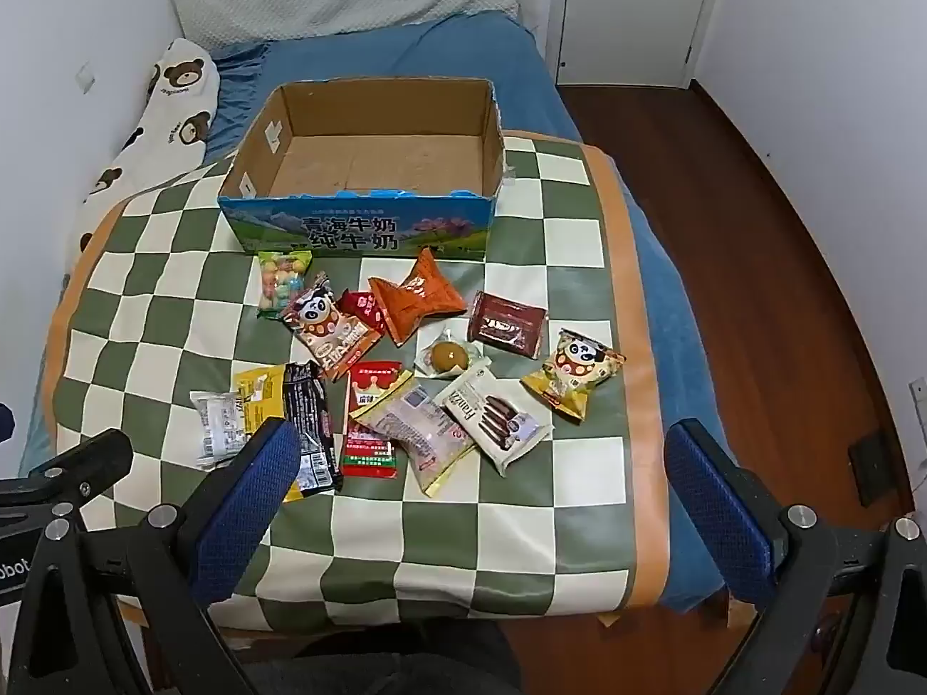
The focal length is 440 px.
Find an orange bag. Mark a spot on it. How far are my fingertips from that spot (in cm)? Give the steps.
Where the fingertips would meet: at (486, 413), depth ≈ 12.9 cm
Orange bag: at (418, 295), depth ≈ 50.6 cm
Forward = object depth − fingertip depth = 50.6 − 12.9 = 37.7 cm
Right of the fingertips ≈ -7.5 cm
Down from the fingertips ≈ -3.3 cm
Straight-line distance = √(forward² + right² + down²) = √(37.7² + (-7.5)² + (-3.3)²) = 38.6 cm
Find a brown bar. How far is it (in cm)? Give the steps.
Location: (505, 324)
Edges: (471, 315), (542, 335)
Apparent span = √((542 − 471)² + (335 − 315)²) = 74 px
True span ≈ 8.9 cm
Distance from the camera = focal length × true span ÷ apparent span = 440 × 8.9 ÷ 74 = 52.9 cm
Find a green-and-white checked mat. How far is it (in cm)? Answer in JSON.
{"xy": [149, 275], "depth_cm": 51.1}
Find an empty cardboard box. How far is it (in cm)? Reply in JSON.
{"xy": [379, 146], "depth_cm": 64.8}
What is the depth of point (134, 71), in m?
1.075
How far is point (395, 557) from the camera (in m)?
0.394
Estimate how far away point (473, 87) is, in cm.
59.2
